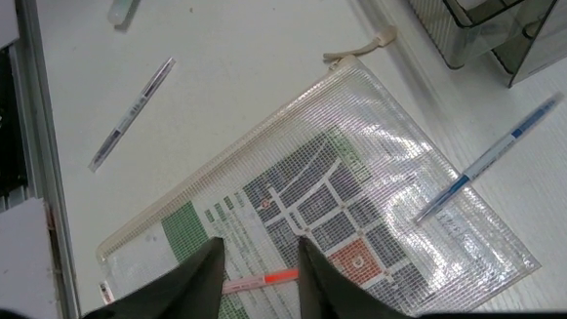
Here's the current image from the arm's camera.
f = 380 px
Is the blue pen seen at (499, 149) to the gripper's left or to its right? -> Right.
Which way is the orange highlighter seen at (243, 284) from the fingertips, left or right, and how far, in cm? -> Left: 2.4 cm.
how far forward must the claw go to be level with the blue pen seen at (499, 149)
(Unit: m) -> 0.142 m.
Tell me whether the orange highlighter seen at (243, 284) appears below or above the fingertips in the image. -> Below.
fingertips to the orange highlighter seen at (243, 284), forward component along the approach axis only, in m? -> 0.075 m.
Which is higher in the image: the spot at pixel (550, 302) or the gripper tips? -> The gripper tips.
